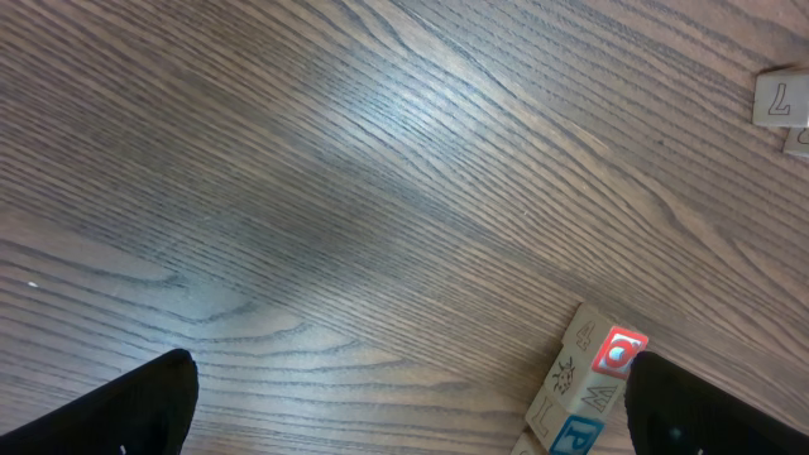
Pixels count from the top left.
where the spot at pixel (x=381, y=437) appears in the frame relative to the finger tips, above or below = below
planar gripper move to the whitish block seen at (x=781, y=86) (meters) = 0.211 to the right / 0.043 up
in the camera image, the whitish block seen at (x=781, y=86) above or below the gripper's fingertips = above
